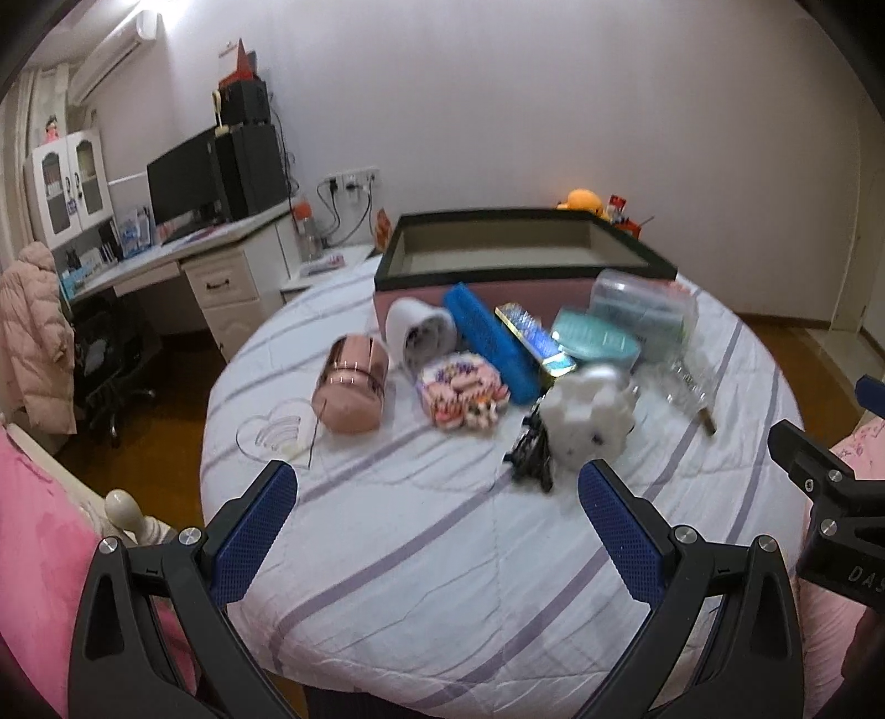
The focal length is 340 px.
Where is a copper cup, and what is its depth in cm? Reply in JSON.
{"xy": [348, 395], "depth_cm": 19.8}
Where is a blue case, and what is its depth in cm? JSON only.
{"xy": [484, 333], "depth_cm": 23.9}
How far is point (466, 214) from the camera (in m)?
0.451
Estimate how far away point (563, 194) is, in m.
1.255
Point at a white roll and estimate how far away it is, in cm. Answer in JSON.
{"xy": [419, 333], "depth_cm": 24.1}
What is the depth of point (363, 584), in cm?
13.1
